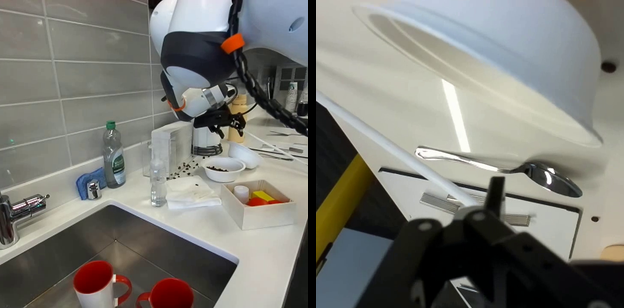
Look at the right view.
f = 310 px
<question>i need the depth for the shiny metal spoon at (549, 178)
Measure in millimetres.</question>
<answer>about 346 mm</answer>
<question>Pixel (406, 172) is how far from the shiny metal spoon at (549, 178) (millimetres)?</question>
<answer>about 227 mm</answer>
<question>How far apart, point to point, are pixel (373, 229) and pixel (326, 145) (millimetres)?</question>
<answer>about 1345 mm</answer>
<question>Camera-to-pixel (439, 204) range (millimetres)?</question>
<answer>about 503 mm</answer>
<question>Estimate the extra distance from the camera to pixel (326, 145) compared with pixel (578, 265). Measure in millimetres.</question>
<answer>about 1942 mm</answer>
